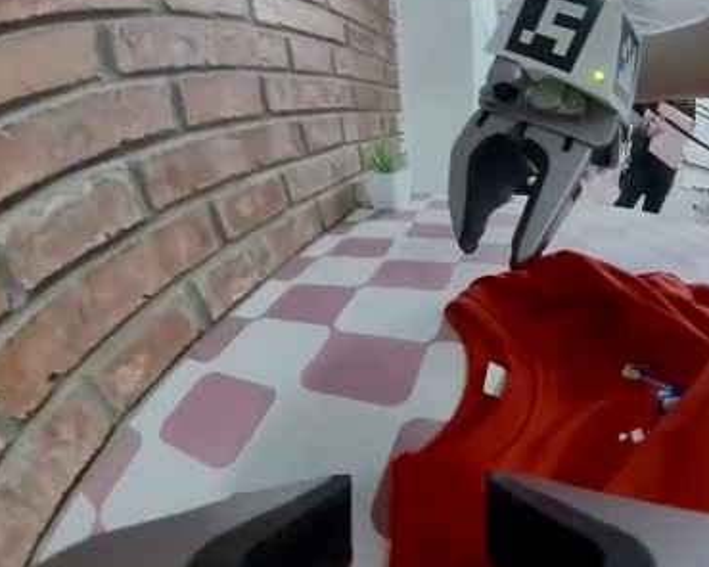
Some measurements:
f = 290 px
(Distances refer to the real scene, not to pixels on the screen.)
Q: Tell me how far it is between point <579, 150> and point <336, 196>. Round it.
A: Somewhere around 16 in.
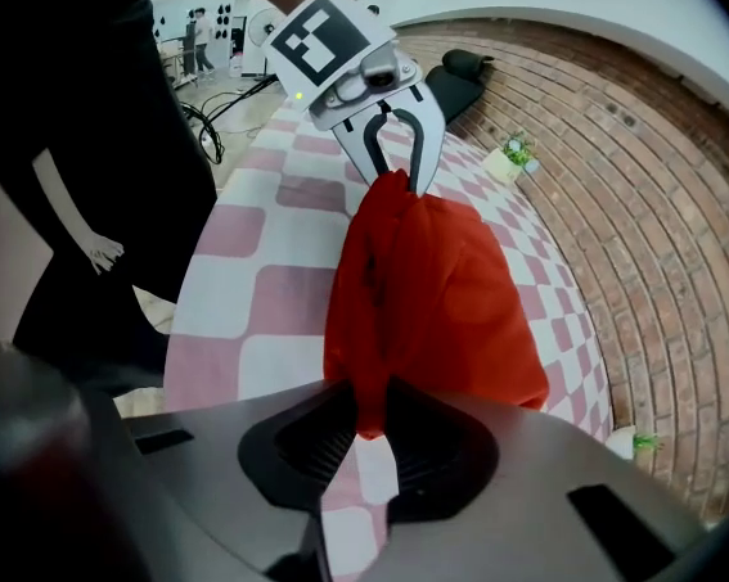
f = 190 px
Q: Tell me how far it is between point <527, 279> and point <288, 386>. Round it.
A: Somewhere around 16 in.
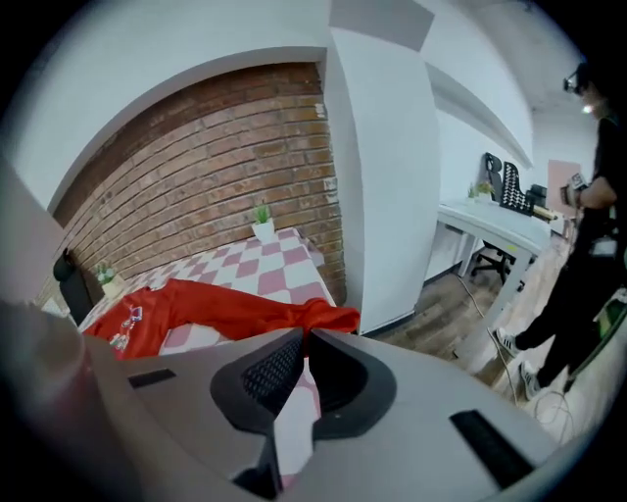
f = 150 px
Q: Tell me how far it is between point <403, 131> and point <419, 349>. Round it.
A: Somewhere around 42 in.
